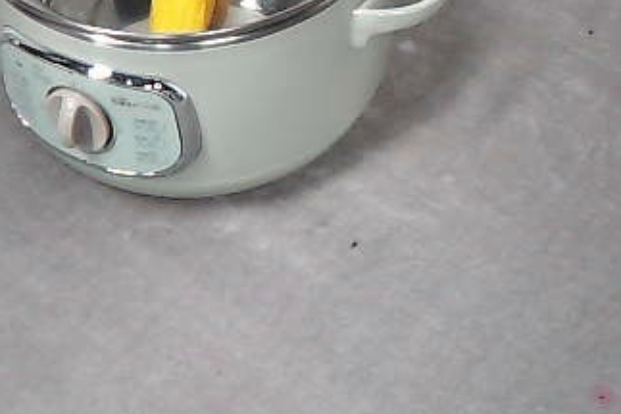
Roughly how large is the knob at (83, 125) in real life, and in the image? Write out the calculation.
True size ≈ 3.9 cm
Edges: (64, 88), (96, 151)
Size in the image = √((96 − 64)² + (151 − 88)²) = 71 px
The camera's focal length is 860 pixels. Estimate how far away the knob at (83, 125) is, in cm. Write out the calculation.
Distance from the camera = focal length × true size ÷ size in the image = 860 × 3.9 ÷ 71 = 47.2 cm
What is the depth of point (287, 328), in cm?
49.2
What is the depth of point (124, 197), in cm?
54.3
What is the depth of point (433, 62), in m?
0.583
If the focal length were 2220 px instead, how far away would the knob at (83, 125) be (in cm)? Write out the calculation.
Distance from the camera = focal length × true size ÷ size in the image = 2220 × 3.9 ÷ 71 = 121.9 cm
